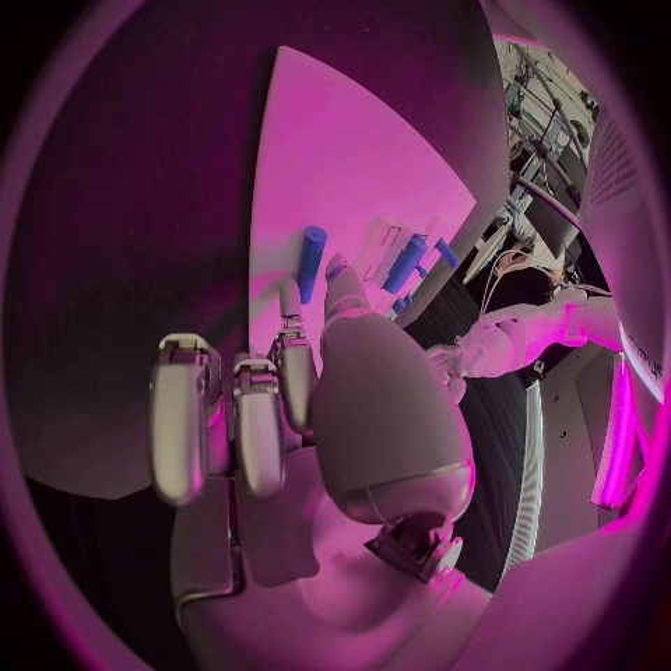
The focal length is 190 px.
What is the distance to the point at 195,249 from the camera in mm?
79

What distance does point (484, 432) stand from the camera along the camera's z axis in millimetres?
1150

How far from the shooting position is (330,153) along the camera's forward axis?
84 millimetres

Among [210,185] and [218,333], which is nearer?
[210,185]

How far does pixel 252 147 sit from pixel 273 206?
28mm

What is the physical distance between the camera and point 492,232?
116.6 centimetres

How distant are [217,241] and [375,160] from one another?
10.4 centimetres

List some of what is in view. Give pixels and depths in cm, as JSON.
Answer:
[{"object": "short blue peg", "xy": [312, 264], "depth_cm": 11.9}]

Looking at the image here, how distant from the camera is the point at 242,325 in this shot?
140 millimetres

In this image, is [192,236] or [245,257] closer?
[192,236]

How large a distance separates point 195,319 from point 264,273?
5.4 cm

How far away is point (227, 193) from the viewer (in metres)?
0.072

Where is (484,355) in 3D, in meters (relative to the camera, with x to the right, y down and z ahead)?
(0.305, 0.034, 0.302)

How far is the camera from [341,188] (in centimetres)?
10.5

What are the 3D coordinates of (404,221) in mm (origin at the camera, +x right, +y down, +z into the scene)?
(73, -90, 166)

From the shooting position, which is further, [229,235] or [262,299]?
[262,299]

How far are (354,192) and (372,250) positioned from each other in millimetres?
58

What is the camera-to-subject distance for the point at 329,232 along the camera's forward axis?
0.416 ft
